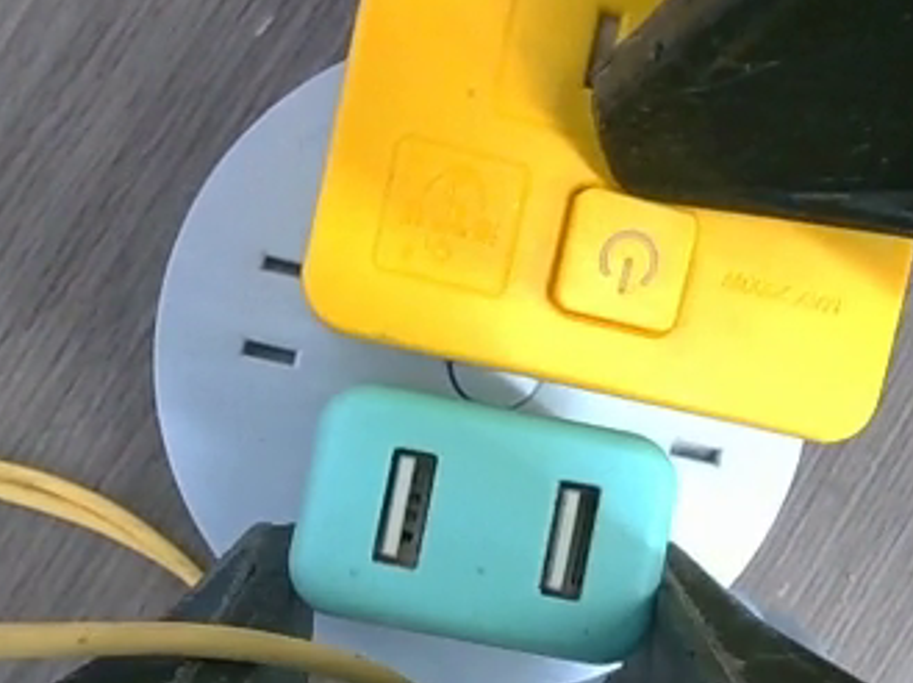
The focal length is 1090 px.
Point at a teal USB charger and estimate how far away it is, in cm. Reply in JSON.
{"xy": [462, 520], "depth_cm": 11.8}
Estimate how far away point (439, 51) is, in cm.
10.1
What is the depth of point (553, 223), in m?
0.103
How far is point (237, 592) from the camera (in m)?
0.115
